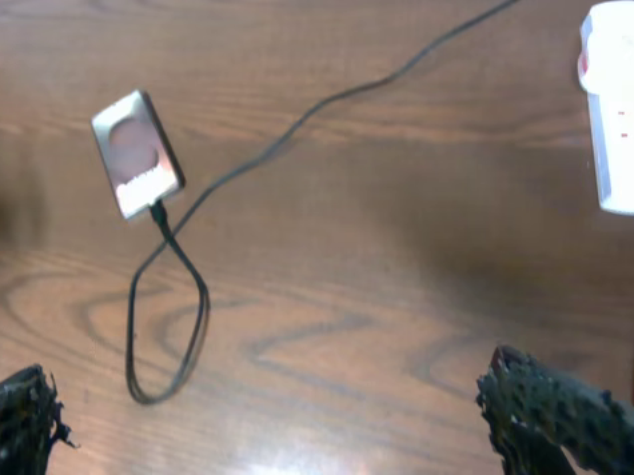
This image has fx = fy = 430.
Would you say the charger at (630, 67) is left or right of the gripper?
Right, I think.

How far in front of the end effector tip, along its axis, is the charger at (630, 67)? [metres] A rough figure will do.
About 0.29 metres, forward only.

